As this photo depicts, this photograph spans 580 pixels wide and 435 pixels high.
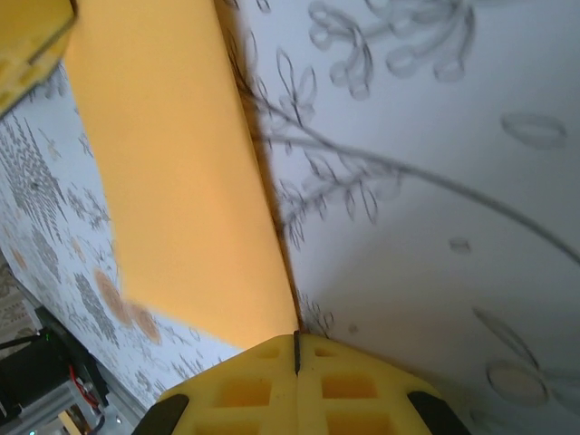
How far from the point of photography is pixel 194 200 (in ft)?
0.322

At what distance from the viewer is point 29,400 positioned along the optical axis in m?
0.382

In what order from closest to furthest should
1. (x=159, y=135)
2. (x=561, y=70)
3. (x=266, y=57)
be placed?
(x=561, y=70) → (x=266, y=57) → (x=159, y=135)

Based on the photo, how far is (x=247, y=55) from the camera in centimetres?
6.9

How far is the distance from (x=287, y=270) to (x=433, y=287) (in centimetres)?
3.6

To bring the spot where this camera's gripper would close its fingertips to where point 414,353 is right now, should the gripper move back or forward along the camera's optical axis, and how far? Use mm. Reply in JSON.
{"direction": "back", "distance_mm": 23}

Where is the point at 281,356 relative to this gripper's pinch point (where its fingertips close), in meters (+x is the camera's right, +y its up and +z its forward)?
(-0.004, 0.005, -0.016)

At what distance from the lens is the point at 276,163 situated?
0.246ft

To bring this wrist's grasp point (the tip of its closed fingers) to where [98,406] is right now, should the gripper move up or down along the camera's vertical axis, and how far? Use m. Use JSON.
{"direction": "down", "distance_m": 0.187}

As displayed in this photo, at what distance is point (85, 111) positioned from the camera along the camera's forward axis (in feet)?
0.414

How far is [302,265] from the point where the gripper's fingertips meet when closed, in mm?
27

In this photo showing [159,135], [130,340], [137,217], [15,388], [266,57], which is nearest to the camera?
[266,57]

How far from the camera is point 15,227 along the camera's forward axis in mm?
368

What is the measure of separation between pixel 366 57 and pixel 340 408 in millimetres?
57

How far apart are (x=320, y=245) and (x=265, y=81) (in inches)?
1.37

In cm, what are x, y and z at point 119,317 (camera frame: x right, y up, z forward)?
(-10.9, -6.3, 22.0)

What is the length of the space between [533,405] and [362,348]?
33 mm

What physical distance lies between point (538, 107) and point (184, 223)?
0.091 m

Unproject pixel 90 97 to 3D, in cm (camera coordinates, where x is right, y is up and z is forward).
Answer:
(-6.9, 4.1, 11.9)

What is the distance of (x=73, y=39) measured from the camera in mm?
111

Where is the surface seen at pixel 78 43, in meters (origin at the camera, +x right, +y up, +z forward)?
(-0.067, 0.055, 0.110)

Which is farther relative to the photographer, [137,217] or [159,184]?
[137,217]

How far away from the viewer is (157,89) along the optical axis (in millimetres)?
90

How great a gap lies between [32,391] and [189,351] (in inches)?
14.00

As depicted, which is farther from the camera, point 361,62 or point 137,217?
point 137,217

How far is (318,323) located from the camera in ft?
0.285

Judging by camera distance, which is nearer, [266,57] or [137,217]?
[266,57]
